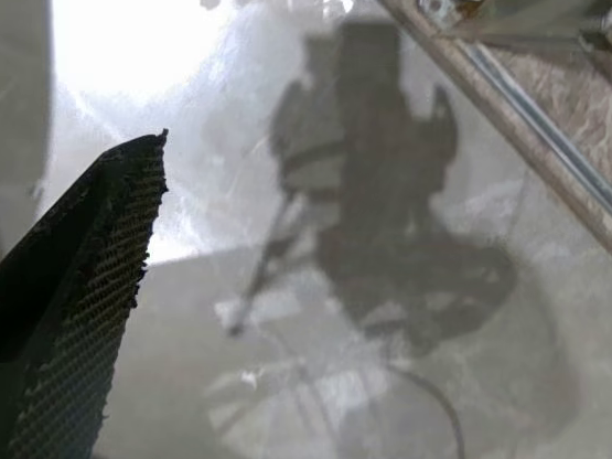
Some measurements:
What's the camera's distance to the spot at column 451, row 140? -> 568 mm
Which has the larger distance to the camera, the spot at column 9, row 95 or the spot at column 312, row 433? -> the spot at column 312, row 433
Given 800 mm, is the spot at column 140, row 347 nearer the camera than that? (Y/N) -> Y
